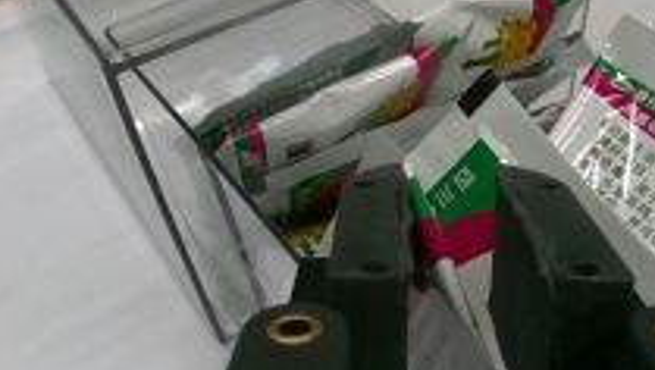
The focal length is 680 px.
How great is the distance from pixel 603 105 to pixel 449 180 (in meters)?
0.034

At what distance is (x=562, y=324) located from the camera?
0.070 metres

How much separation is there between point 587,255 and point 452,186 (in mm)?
54

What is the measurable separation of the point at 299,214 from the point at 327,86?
37 mm

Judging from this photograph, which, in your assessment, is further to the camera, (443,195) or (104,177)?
(104,177)

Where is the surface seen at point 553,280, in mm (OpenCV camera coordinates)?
(24, 10, 70)

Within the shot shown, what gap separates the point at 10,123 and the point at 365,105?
20.8cm

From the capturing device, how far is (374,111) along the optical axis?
0.566 feet

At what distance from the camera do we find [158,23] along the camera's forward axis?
153 millimetres

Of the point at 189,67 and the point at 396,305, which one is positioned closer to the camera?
the point at 396,305

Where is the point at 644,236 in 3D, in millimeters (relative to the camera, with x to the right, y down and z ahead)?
(60, 10, 125)

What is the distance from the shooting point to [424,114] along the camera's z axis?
0.547 feet

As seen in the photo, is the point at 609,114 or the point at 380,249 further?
the point at 609,114

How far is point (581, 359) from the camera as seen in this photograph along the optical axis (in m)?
0.071

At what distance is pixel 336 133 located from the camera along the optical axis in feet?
0.558

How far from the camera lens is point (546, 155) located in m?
0.118

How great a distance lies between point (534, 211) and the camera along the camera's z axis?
84 mm
